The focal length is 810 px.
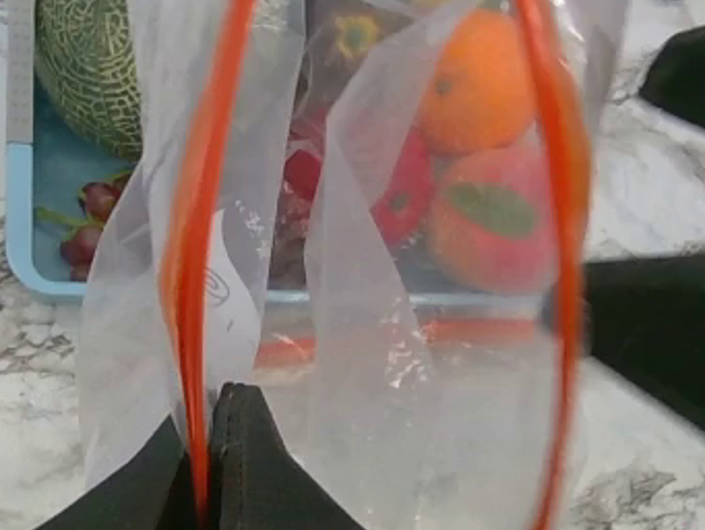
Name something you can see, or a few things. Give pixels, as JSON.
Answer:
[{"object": "orange", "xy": [484, 83]}, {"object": "clear zip-top bag", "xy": [418, 313]}]

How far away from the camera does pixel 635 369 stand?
117mm

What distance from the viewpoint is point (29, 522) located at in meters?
0.38

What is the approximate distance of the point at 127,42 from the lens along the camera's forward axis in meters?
0.34

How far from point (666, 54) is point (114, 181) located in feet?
1.01

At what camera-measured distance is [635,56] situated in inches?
24.57

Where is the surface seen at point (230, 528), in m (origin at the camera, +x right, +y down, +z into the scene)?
(-0.012, 0.026, 0.079)

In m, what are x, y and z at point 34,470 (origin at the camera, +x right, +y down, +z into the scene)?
(-0.160, 0.103, 0.388)

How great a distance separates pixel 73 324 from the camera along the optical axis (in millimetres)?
410

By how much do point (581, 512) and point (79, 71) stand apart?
1.311 feet

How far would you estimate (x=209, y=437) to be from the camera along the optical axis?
0.366 feet

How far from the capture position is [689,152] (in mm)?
629

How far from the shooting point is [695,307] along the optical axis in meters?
0.11
